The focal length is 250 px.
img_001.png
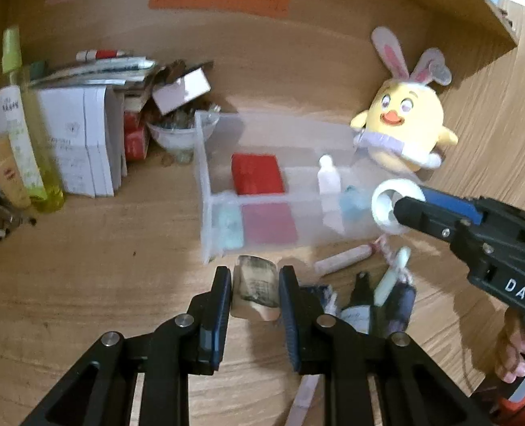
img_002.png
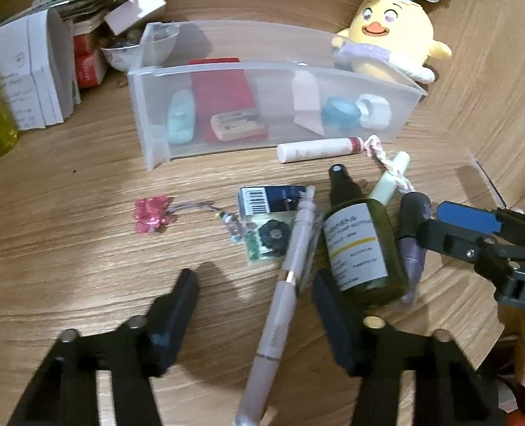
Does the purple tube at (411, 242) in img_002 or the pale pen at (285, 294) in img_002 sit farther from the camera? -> The purple tube
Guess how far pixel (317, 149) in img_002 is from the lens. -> 7.6 in
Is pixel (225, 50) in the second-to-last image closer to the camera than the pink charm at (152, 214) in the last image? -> No
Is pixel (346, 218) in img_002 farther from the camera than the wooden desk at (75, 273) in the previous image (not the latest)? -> No
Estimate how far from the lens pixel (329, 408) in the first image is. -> 1.7 in
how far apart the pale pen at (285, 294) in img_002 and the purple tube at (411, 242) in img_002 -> 3.5 in
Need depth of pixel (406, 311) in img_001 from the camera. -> 7.2 in
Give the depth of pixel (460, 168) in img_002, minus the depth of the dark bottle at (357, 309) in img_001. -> 3.5 in
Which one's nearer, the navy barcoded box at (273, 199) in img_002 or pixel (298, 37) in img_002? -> The navy barcoded box at (273, 199) in img_002
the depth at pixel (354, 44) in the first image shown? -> 13.8 in
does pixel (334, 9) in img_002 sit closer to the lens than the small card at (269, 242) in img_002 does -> No
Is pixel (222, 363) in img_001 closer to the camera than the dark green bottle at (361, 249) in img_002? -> No
